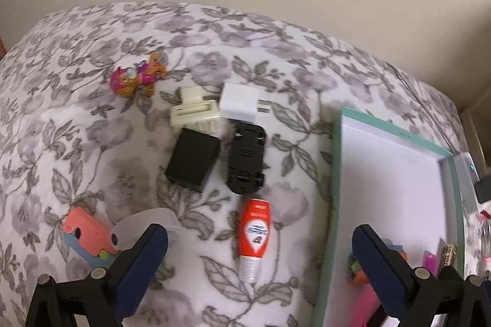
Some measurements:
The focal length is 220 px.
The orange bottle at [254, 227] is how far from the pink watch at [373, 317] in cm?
16
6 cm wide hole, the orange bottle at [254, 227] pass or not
Yes.
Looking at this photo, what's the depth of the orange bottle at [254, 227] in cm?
19
